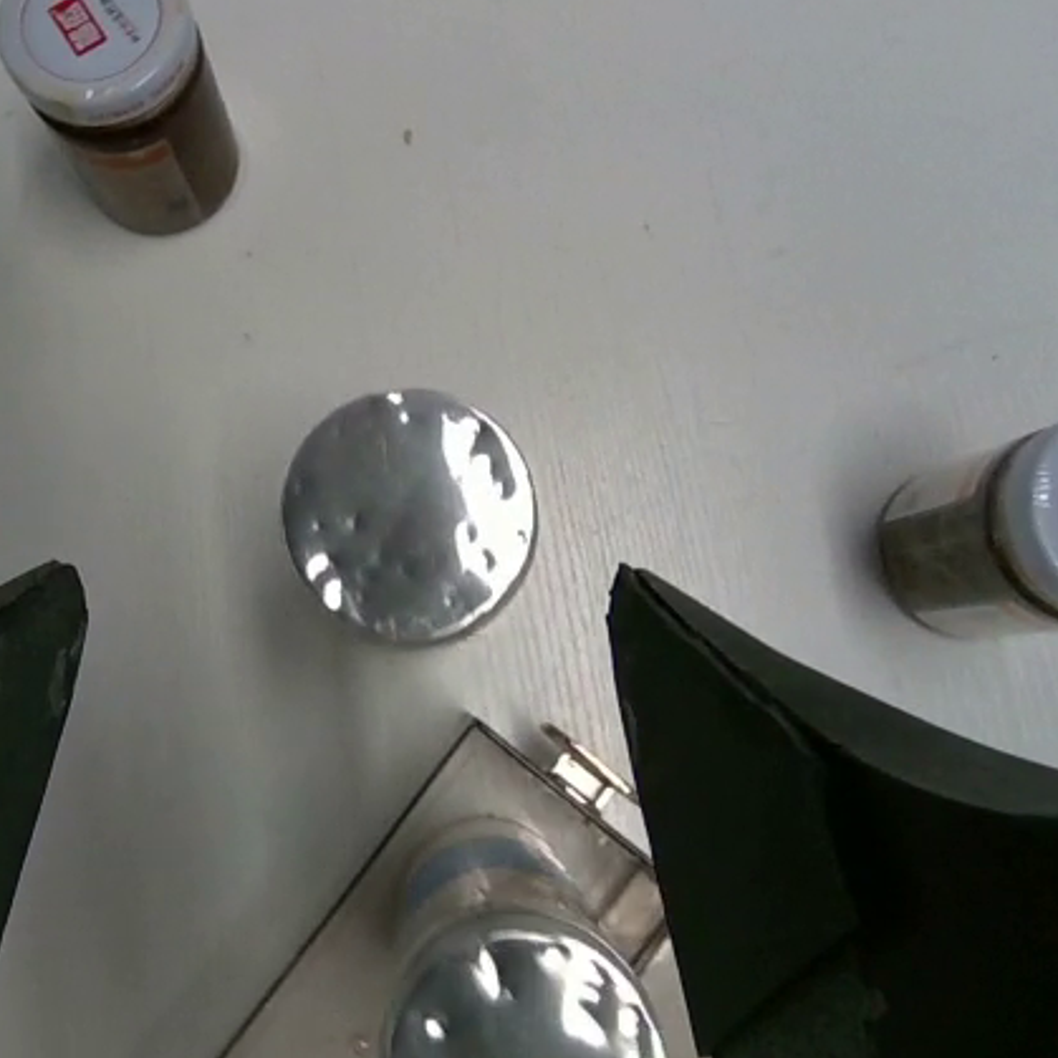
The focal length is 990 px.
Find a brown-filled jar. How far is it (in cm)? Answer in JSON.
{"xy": [97, 34], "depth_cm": 30.5}
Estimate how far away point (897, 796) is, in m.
0.07
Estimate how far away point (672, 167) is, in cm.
39.2
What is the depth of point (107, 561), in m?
0.37
